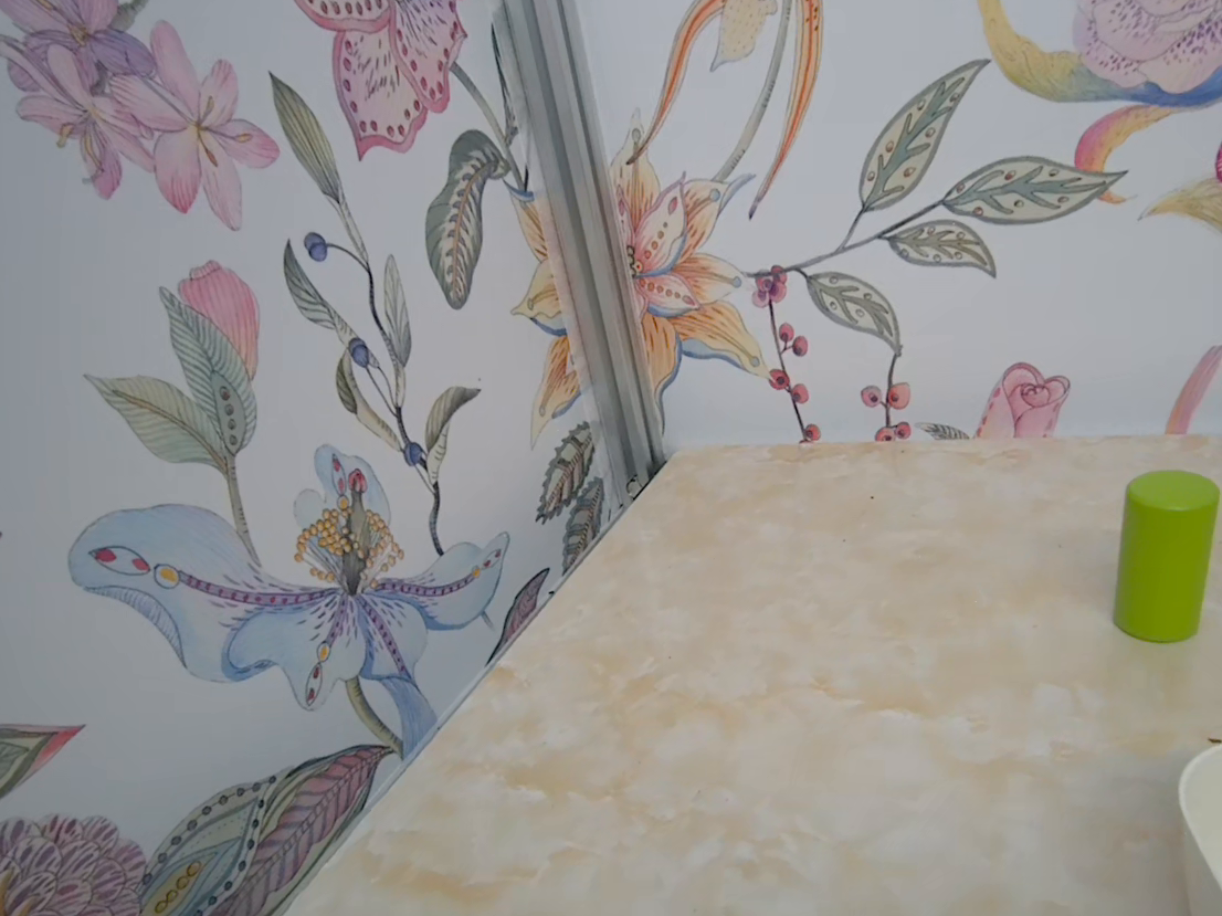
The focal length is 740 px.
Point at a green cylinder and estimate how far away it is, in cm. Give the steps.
Location: (1169, 515)
Edges: (1156, 640), (1175, 470)
Apparent size = √((1175 − 1156)² + (640 − 470)²) = 171 px
Actual size ≈ 6.2 cm
Distance = focal length × actual size / apparent size = 740 × 6.2 / 171 = 26.8 cm
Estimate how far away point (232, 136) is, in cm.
30.9
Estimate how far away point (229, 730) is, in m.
0.317
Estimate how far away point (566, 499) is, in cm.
54.1
